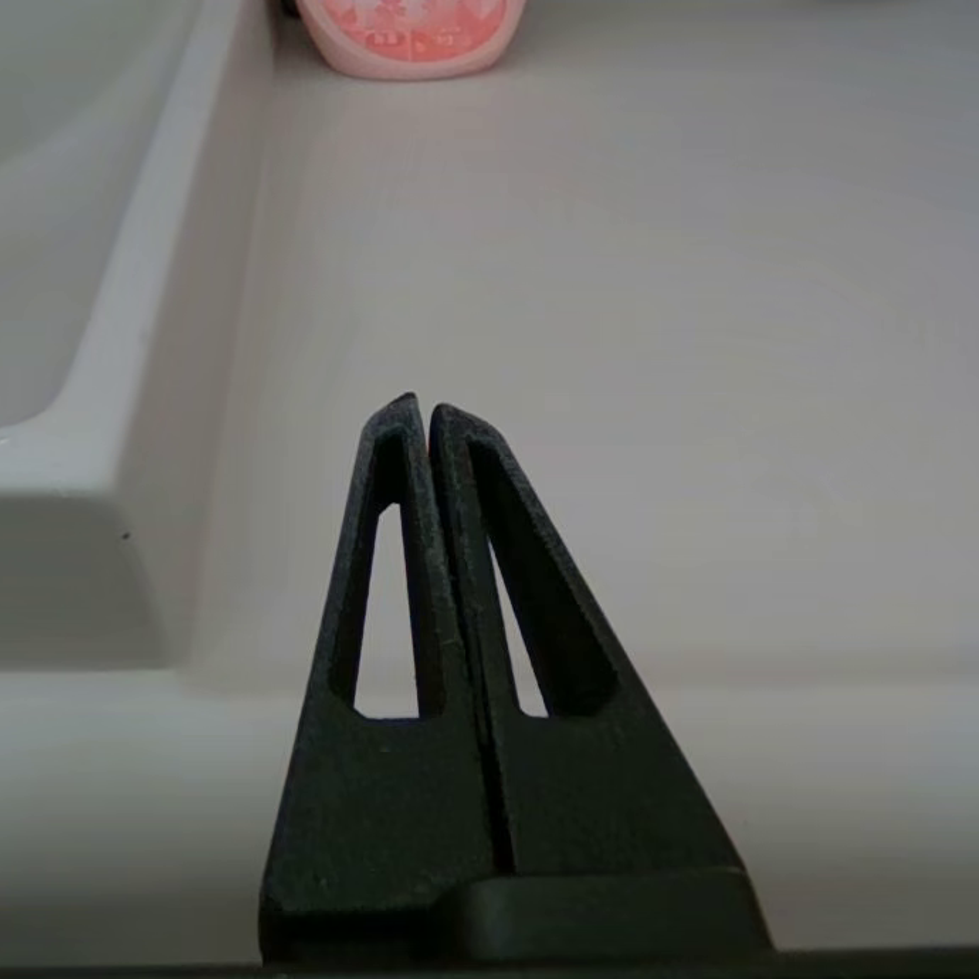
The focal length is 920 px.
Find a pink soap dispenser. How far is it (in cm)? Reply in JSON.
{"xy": [410, 19], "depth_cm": 38.3}
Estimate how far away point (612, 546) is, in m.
0.226
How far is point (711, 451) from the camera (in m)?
0.247
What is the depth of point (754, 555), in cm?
22.4
